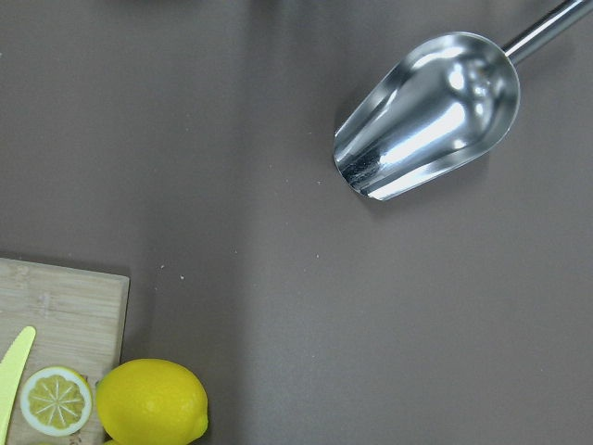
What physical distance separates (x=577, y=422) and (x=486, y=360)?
0.097 m

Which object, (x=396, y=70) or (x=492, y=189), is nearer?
(x=396, y=70)

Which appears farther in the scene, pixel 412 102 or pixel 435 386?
pixel 435 386

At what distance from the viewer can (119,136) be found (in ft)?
1.203

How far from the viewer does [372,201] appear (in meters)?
0.366

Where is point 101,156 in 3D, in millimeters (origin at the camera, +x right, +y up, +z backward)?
(-168, 56, -367)

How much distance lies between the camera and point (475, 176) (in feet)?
1.197

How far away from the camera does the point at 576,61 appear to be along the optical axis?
363 mm

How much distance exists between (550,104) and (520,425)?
0.277 metres

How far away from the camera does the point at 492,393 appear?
0.370 m

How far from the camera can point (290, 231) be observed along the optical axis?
1.204 feet

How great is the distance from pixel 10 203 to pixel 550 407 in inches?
19.65

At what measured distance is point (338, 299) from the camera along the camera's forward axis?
368 millimetres

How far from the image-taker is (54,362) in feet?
1.164

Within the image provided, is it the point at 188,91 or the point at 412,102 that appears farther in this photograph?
the point at 188,91

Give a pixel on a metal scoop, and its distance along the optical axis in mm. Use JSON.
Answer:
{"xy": [427, 116], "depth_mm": 343}

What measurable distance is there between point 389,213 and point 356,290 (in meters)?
0.072

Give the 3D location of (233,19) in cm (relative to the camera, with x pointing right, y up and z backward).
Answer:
(-5.5, 17.2, -36.4)
